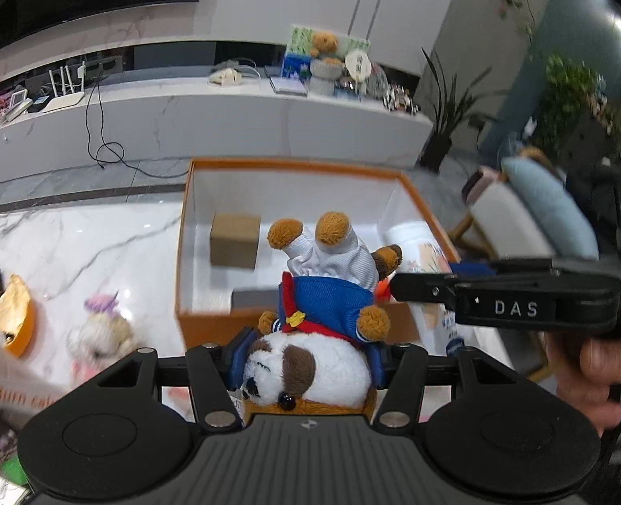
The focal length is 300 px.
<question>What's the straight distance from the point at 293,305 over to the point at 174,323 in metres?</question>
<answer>0.219</answer>
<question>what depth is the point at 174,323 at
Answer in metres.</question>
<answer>0.290</answer>
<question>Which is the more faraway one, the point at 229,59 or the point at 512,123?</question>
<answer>point at 512,123</answer>
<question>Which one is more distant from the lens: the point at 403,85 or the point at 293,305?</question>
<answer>point at 403,85</answer>
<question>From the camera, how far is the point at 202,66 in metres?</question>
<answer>1.104</answer>
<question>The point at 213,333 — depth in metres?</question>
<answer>0.209</answer>
